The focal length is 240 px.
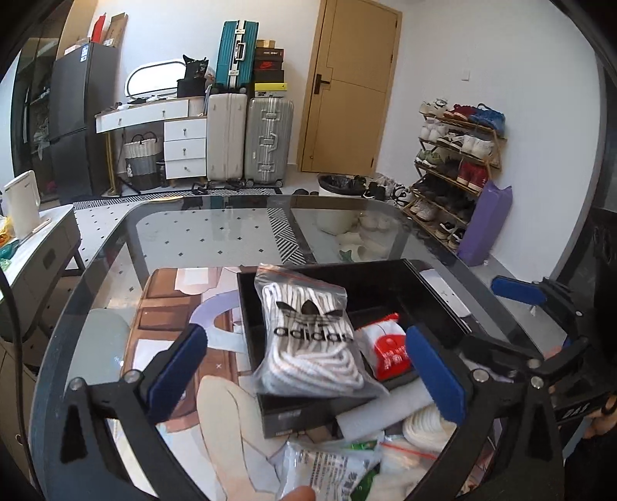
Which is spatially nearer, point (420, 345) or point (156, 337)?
point (420, 345)

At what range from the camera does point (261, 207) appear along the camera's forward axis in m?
0.505

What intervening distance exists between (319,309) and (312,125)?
237.5 cm

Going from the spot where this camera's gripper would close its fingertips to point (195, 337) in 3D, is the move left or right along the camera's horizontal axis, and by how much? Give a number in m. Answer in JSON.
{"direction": "left", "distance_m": 0.049}

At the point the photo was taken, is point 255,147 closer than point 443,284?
No

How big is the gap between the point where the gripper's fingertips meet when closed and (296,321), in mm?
12

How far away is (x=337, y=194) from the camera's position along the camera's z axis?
3.892 ft

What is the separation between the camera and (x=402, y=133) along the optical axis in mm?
2052

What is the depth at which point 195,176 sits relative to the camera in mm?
1674

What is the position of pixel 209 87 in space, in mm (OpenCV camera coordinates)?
(-726, -1260, 1328)

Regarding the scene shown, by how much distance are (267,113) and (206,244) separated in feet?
5.124

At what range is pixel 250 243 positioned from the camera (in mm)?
380

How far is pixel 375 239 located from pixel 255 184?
5.246 feet

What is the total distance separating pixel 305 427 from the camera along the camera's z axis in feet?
0.465

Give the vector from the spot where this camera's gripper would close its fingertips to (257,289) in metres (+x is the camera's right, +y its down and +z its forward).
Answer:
(-0.037, -0.010, 0.043)

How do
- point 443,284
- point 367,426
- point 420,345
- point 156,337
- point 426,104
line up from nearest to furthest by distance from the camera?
1. point 420,345
2. point 367,426
3. point 156,337
4. point 443,284
5. point 426,104

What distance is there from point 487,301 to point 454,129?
158.0 centimetres

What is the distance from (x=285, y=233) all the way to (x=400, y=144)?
2.252 m

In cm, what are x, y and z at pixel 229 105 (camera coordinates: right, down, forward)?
(-56.6, -110.6, 140.7)

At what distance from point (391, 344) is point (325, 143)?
2417 mm

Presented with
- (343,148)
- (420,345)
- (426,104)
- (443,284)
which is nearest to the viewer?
(420,345)

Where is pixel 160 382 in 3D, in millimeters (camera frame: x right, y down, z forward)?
(-48, 42, 59)

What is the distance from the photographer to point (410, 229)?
53.9 centimetres

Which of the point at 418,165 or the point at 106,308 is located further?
the point at 418,165

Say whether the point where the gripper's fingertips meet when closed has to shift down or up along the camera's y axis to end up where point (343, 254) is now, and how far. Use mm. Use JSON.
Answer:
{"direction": "up", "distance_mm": 39}

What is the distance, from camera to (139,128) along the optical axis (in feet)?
4.856

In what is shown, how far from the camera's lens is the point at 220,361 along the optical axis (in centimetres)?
19.3
